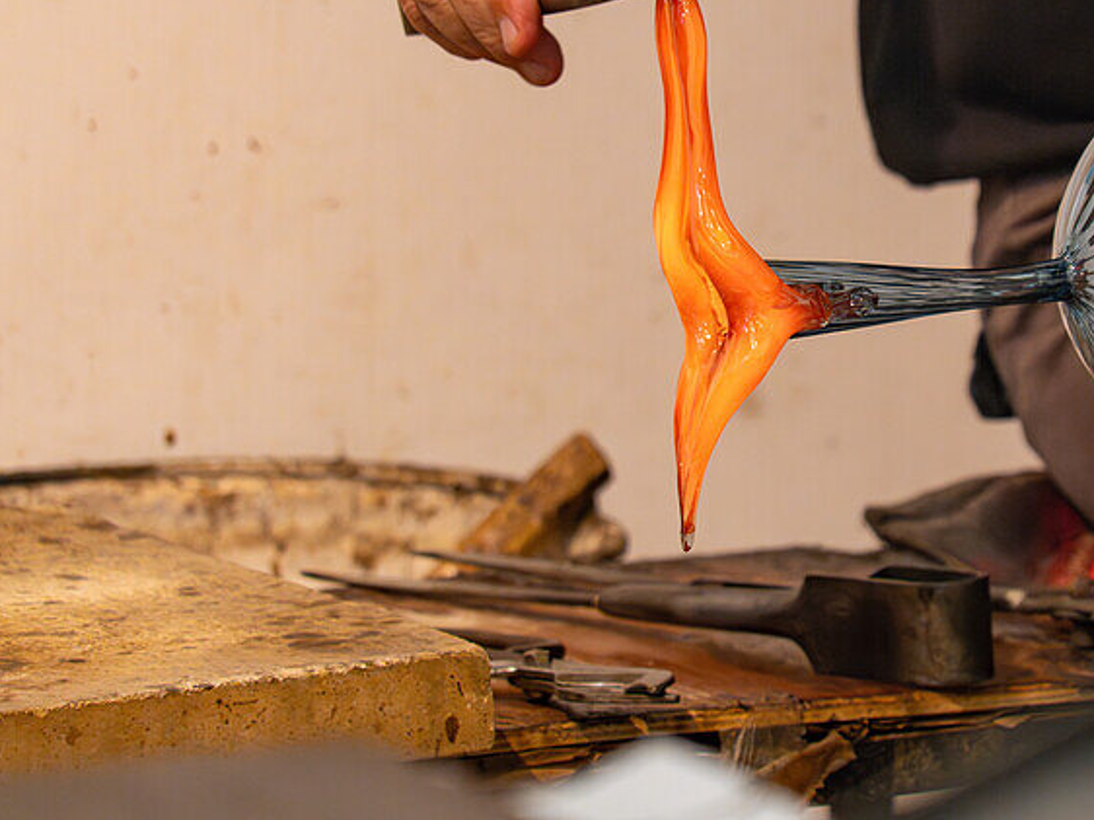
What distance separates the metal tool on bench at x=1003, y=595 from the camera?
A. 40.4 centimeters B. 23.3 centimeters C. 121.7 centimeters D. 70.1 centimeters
C

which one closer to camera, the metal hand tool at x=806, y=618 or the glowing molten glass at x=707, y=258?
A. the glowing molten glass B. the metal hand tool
A

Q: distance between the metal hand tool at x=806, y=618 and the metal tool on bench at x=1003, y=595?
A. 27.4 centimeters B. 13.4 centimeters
B

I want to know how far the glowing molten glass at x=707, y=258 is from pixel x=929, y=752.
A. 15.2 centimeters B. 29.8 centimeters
B

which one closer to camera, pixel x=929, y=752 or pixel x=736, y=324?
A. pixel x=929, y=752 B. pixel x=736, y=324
B

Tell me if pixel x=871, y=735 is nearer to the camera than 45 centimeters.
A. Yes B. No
B

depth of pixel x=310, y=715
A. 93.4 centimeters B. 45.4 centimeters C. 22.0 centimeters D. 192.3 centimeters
A

